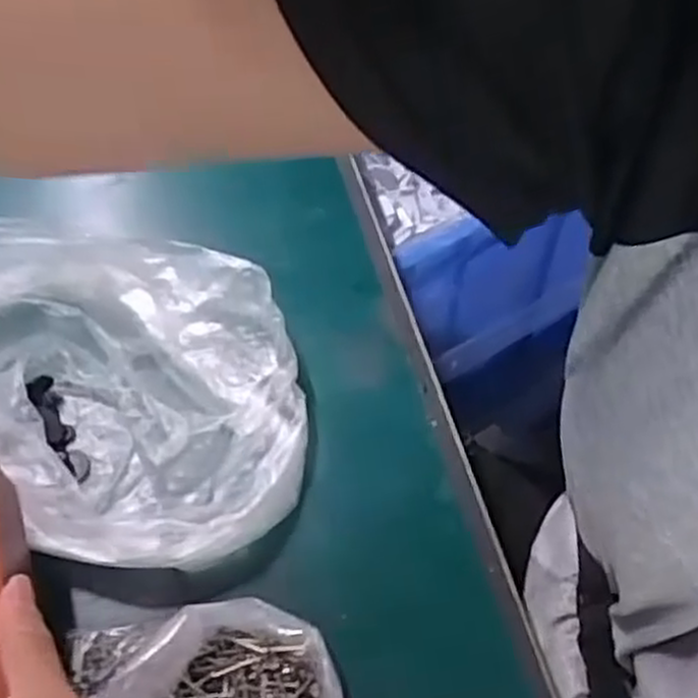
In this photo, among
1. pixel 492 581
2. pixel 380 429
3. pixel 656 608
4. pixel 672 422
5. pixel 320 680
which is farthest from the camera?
pixel 380 429

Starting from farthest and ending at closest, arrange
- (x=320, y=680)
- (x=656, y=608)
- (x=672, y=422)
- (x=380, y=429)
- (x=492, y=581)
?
(x=380, y=429) → (x=492, y=581) → (x=320, y=680) → (x=656, y=608) → (x=672, y=422)

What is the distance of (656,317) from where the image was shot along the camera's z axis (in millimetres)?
240

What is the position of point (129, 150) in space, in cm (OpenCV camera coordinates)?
(-5.4, -4.9, 21.0)

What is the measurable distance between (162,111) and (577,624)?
0.304 meters

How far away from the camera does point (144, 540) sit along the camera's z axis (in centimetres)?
35.3

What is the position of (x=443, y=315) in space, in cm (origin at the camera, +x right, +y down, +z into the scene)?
(8.9, -3.0, 76.4)

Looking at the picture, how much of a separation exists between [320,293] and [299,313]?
0.069 ft

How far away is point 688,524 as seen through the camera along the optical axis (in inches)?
10.12

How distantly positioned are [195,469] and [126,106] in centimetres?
22.8

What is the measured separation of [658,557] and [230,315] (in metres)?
0.246

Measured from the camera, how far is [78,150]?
0.209 metres

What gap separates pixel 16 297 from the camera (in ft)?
1.439

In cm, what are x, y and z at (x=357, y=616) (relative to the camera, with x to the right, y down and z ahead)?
(0.4, 12.1, 36.0)

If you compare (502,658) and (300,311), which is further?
(300,311)

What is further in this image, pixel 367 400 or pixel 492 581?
pixel 367 400

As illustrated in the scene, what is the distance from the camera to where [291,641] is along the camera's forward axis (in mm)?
339

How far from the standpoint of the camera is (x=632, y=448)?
0.263m

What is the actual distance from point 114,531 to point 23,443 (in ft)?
0.201

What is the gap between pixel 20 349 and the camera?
1.430 feet

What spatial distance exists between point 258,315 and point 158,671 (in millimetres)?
180

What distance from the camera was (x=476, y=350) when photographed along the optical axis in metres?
0.787
